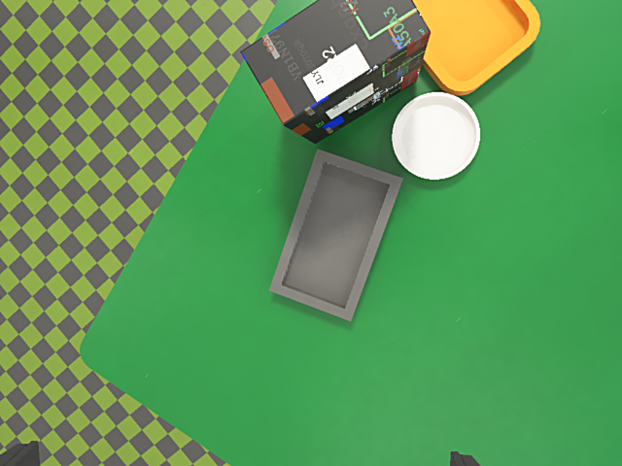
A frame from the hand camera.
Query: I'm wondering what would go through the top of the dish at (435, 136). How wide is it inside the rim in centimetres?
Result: 5
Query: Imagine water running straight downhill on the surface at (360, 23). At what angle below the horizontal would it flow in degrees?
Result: 0
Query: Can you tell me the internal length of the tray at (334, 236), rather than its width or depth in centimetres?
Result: 9
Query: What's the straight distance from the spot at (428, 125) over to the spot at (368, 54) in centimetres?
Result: 12
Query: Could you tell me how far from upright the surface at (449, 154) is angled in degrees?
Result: 90
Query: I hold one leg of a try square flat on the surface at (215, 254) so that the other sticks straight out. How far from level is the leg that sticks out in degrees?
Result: 90
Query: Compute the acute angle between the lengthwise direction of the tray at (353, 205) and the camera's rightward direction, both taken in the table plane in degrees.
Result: 71
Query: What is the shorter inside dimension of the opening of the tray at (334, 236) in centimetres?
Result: 5
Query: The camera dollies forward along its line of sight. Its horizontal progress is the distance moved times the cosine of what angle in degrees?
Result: 80
